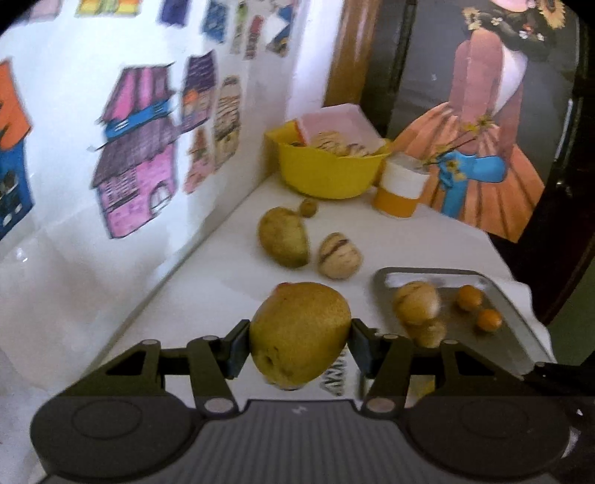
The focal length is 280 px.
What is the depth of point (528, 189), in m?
0.659
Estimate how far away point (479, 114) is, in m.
0.592
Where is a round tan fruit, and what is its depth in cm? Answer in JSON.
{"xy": [416, 301], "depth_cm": 24.0}
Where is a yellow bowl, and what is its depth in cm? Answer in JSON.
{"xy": [315, 172], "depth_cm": 40.5}
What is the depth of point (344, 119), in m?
0.436
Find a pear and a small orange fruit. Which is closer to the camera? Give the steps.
Pear: at (300, 328), depth ≈ 12.5 cm
Small orange fruit: at (488, 319), depth ≈ 24.7 cm
Comparison: 12.5 < 24.7
Closer to the camera: pear
